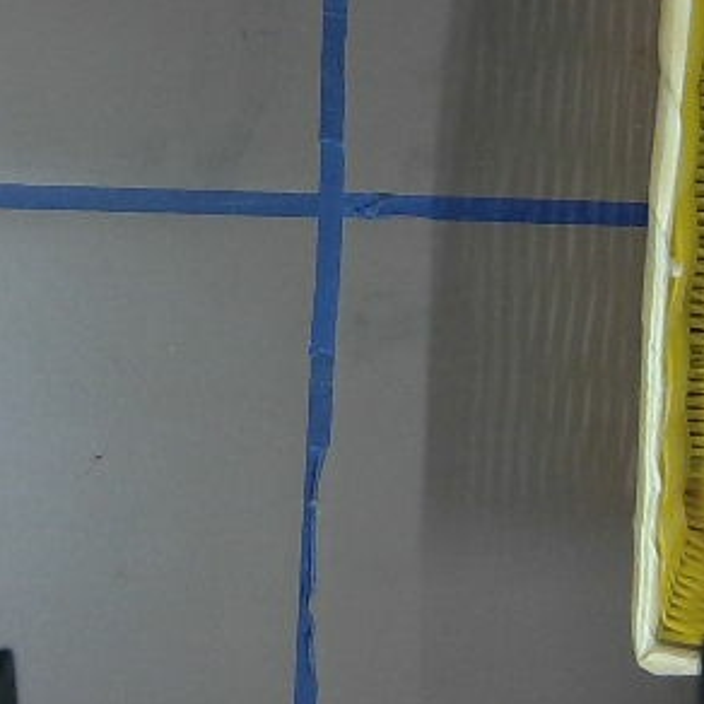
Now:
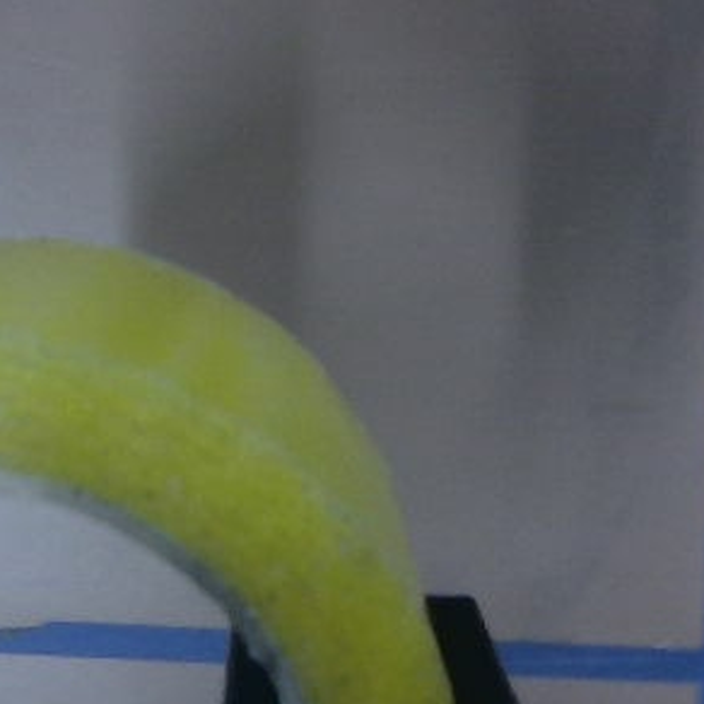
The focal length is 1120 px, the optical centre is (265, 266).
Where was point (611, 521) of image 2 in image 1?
[261, 108]
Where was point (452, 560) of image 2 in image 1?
[163, 136]
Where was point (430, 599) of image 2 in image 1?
on the gripper
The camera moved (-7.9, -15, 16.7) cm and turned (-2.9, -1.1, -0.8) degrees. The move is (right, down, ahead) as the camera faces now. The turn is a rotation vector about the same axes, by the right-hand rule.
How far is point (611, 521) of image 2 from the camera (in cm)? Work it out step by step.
In image 1: (261, 108)
Lens distortion: small
With the camera's turn undone = (261, 108) rotated by (2.9, 1.1, 0.8) degrees = (285, 50)
Parallax in y = 50 - 521 = -471 px
Pixels from centre = 50 - 266 = -216 px
Depth = (focal length * move down - pixels from centre * move ahead) / parallax = (1120 * (-15) - (-216) * 16.7) / (-471) = (-16800 - (-3607.2)) / (-471) = -13192.8 / (-471) = 28.0 cm
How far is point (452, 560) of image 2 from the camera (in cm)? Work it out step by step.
In image 1: (163, 136)
Lens distortion: small
With the camera's turn undone = (163, 136) rotated by (2.9, 1.1, 0.8) degrees = (186, 77)
Parallax in y = 77 - 560 = -483 px
Pixels from centre = 77 - 266 = -189 px
Depth = (focal length * move down - pixels from centre * move ahead) / parallax = (1120 * (-15) - (-189) * 16.7) / (-483) = (-16800 - (-3156.3)) / (-483) = -13643.7 / (-483) = 28.2 cm
